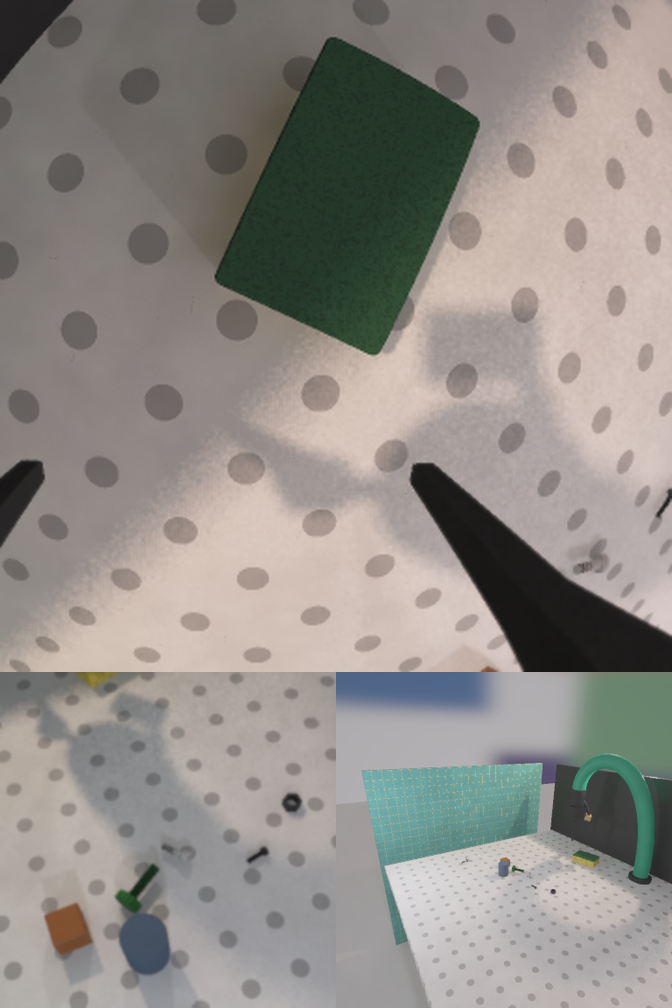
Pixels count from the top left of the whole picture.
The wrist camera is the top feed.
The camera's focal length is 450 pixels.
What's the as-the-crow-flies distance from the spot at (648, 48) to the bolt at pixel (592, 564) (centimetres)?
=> Somewhere around 36.6 centimetres.
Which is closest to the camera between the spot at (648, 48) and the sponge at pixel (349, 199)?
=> The sponge at pixel (349, 199), it seems.
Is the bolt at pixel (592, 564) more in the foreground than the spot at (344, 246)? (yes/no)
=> no
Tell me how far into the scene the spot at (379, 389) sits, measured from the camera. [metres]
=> It's roughly 0.220 metres from the lens.
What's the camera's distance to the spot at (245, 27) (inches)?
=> Depth: 6.8 inches.
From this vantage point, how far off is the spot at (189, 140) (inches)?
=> It's roughly 7.0 inches from the lens.
